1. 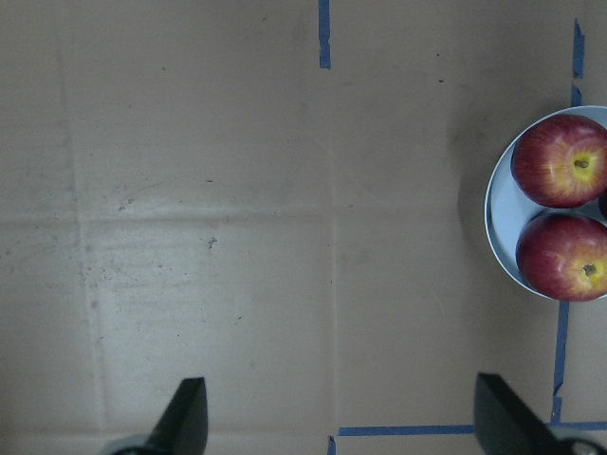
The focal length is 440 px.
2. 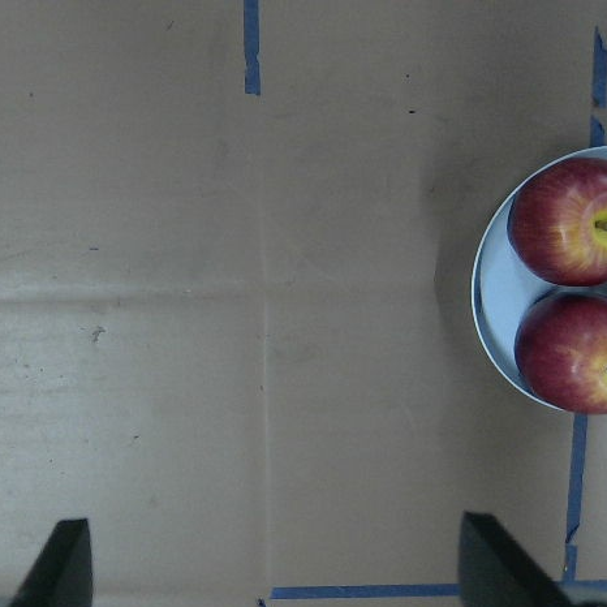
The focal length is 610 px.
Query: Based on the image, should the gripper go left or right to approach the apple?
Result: right
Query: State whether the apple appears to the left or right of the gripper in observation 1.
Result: right
